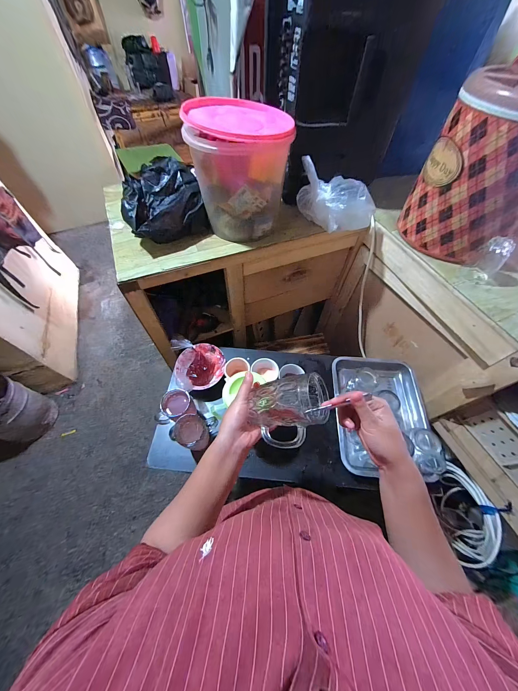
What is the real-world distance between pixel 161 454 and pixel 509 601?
4.738ft

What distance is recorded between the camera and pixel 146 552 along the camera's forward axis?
323mm

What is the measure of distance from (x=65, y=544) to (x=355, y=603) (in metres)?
1.682

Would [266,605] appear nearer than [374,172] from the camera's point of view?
Yes

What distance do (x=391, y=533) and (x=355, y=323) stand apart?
2.495 feet

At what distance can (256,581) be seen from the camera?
8.13 inches

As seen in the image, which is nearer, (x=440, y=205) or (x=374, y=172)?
(x=440, y=205)

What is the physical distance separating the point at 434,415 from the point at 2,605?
2.029 metres

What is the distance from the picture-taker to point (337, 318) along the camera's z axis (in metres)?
1.104

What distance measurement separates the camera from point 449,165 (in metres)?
0.541

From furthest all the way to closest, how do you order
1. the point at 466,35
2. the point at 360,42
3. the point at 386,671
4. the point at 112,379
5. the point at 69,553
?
the point at 112,379, the point at 69,553, the point at 466,35, the point at 360,42, the point at 386,671

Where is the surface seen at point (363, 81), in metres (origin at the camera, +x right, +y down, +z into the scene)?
(0.248, -0.627, 0.565)

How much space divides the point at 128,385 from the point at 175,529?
1485 millimetres

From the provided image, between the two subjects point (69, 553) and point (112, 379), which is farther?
point (112, 379)

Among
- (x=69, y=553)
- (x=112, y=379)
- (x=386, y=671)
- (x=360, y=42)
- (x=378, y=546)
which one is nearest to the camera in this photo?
(x=386, y=671)

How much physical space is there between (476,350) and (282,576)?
690 millimetres

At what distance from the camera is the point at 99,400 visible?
155.7 centimetres

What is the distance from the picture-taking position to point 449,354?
0.701m

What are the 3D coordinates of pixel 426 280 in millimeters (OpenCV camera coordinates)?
(465, -181, 659)

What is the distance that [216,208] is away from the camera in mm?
635

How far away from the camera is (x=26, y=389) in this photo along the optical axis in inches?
52.10

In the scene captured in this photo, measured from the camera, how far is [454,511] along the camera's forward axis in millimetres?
1022

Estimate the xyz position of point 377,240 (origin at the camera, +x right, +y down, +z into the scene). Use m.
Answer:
(0.388, -0.345, 0.780)
